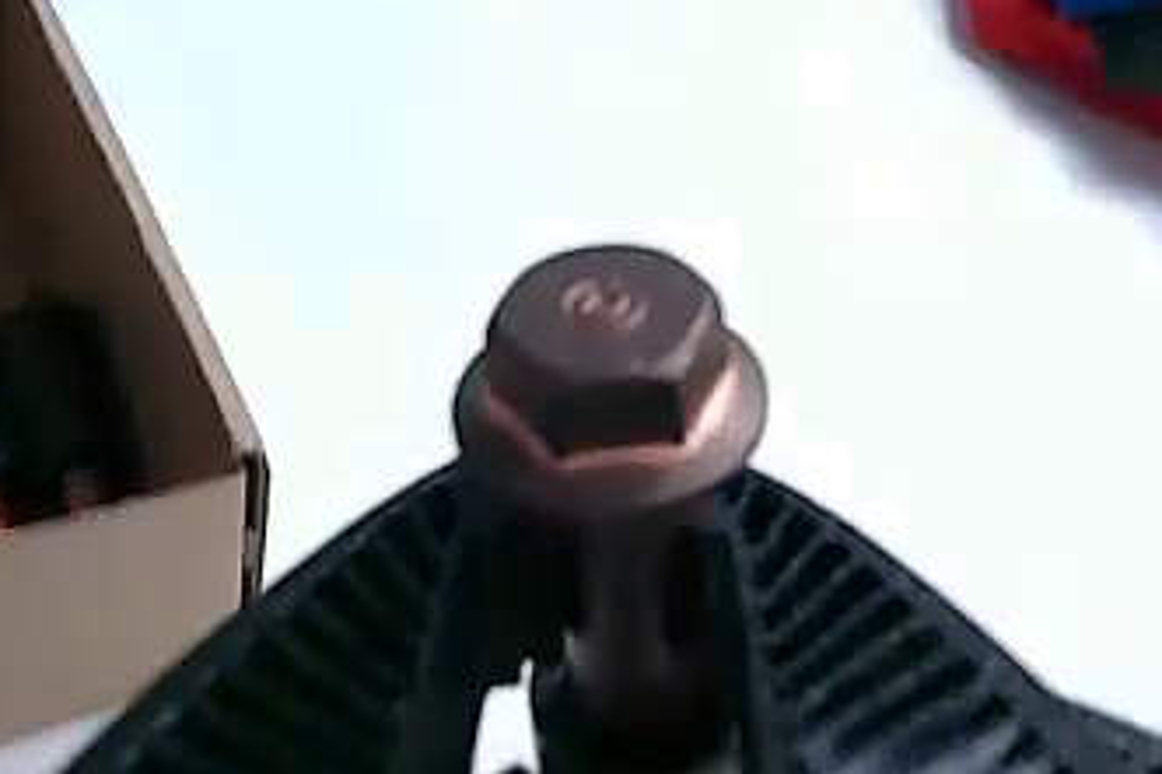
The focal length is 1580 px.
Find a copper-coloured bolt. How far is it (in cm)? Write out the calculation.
Position in the image: (610, 394)
Edge pixels: (463, 451), (705, 503)
Span in the image = sqrt((705 - 463)**2 + (503 - 451)**2) = 248 px
Actual span ~ 1.8 cm
Depth = focal length * actual span / span in the image = 1580 * 1.8 / 248 = 11.5 cm
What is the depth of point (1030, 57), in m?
0.50
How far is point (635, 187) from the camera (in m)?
0.41
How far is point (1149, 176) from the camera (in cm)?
47.2
